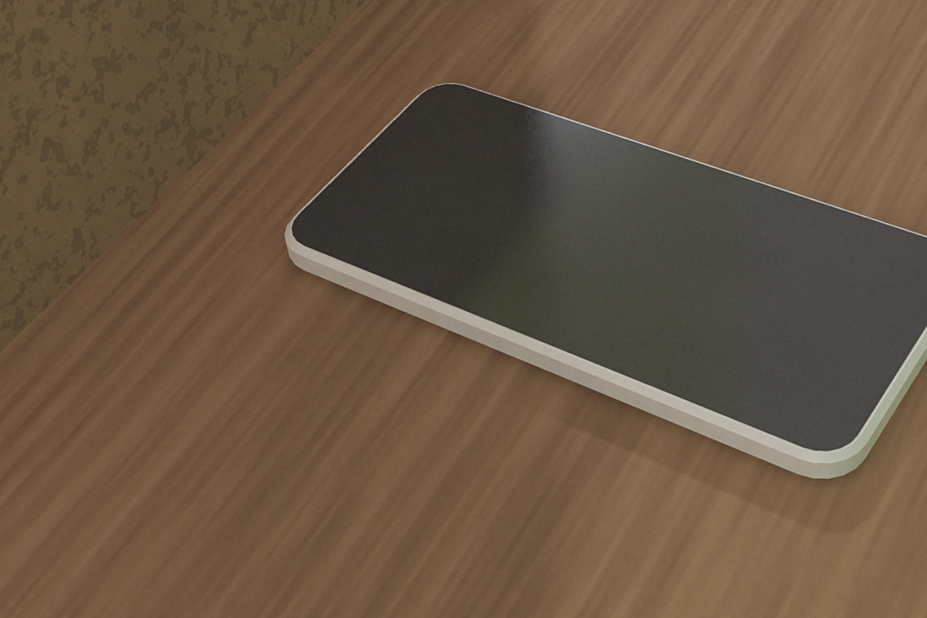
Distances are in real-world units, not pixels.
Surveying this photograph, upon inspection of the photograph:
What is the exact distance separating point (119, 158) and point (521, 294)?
110 millimetres

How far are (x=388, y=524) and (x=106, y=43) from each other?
0.14 m

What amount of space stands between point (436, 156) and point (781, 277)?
96 mm

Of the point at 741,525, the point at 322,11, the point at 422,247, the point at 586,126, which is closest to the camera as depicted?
the point at 741,525

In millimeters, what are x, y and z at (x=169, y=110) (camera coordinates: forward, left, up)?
(420, 76, 51)

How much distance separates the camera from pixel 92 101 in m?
0.39

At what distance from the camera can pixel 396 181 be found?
16.15 inches

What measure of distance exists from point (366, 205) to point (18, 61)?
0.09m

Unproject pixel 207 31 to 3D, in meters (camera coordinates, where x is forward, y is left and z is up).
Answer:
(0.423, 0.066, 0.072)

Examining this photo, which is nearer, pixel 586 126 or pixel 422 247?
pixel 422 247

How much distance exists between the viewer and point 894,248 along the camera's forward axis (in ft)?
1.23

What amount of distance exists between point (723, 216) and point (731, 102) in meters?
0.05

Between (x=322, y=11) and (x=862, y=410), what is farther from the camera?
(x=322, y=11)

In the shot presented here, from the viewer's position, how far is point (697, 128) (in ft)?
1.39

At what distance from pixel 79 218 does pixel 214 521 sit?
0.10 metres

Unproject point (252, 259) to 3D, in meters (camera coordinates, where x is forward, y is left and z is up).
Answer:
(0.408, 0.053, 0.012)

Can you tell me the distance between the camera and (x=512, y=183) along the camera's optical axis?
1.328 feet

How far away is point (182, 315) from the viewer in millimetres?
396

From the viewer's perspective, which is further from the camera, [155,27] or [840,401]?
[155,27]

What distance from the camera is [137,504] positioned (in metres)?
0.36

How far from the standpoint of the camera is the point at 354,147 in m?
0.43

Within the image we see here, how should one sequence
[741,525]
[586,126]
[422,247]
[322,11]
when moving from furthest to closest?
[322,11]
[586,126]
[422,247]
[741,525]

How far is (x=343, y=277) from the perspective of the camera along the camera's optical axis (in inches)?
15.45
